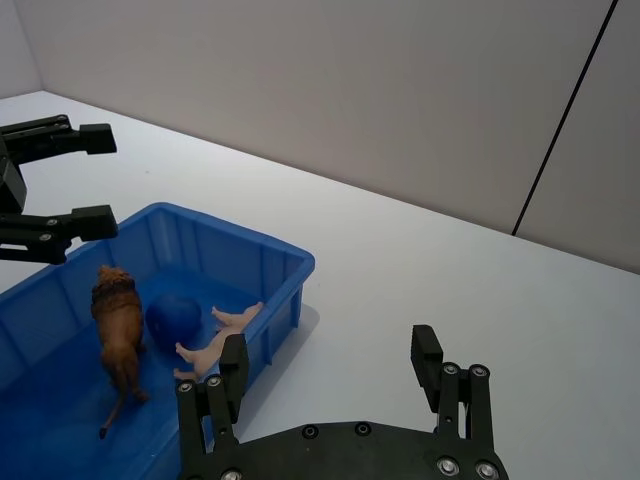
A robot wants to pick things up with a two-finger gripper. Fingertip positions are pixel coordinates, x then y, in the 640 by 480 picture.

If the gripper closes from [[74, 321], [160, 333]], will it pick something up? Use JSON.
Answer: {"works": true}

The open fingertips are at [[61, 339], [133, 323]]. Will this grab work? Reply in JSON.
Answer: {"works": false, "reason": "finger_hits_object"}

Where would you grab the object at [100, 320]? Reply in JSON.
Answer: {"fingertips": [[85, 353], [160, 337]]}

